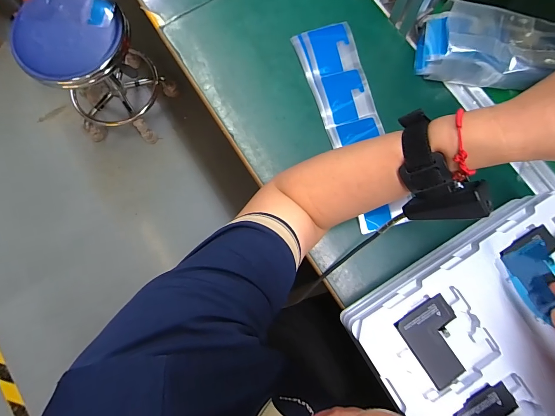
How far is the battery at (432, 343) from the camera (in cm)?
31.8
